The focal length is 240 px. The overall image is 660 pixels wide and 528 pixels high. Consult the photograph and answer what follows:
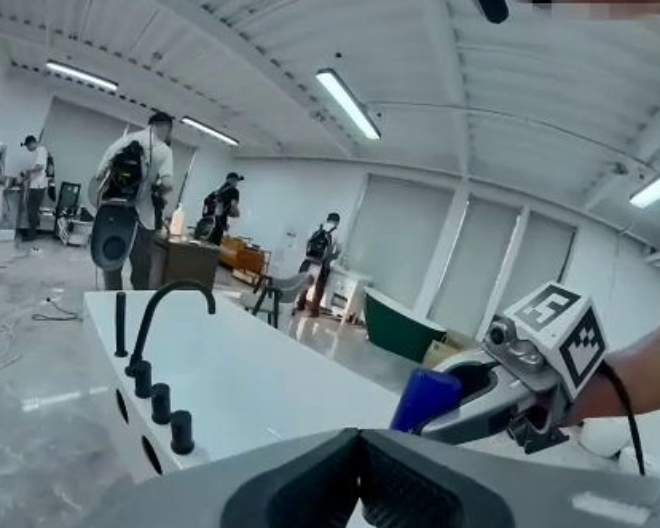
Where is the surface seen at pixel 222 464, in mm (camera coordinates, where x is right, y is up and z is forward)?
(-39, -66, 61)

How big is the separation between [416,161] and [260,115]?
2740 millimetres

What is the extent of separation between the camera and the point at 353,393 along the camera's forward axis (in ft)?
3.002

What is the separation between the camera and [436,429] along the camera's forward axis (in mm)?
152

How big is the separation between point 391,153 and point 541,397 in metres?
4.335

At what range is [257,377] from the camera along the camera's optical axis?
3.765 ft

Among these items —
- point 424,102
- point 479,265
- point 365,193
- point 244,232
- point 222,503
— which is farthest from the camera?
point 244,232

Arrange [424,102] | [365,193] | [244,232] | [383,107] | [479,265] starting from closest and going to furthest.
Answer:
1. [424,102]
2. [383,107]
3. [479,265]
4. [365,193]
5. [244,232]

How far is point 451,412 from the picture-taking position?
6.24 inches

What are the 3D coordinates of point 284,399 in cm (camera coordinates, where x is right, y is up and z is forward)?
(-23.6, -65.5, 105.1)

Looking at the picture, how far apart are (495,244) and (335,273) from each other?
2529mm

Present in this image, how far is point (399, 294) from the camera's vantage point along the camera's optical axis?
3.869 meters

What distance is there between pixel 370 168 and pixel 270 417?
165.20 inches

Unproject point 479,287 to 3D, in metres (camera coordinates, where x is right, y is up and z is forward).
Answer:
(2.257, -0.294, 3.259)

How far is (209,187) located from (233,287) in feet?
9.397

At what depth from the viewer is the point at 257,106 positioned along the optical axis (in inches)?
144.45

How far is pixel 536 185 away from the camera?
270.3 centimetres

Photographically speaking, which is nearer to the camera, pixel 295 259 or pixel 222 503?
pixel 222 503

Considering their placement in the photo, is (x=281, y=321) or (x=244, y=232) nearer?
(x=281, y=321)

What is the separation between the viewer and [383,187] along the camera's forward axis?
4.214 metres

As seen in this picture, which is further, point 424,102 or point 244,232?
point 244,232

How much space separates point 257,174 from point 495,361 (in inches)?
233.16

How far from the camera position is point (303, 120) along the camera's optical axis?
3.798m
